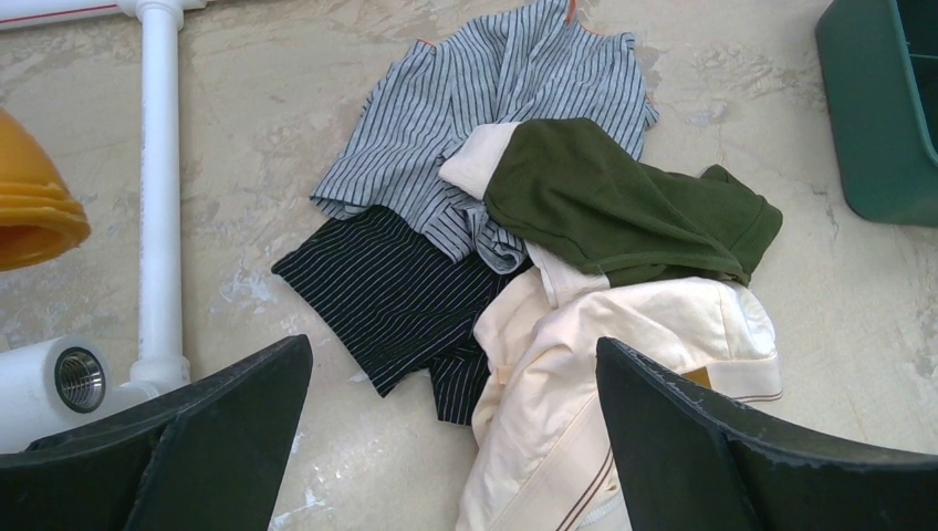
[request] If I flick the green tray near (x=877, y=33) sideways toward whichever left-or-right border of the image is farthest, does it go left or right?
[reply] left
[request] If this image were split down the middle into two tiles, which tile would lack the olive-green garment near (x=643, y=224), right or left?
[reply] left
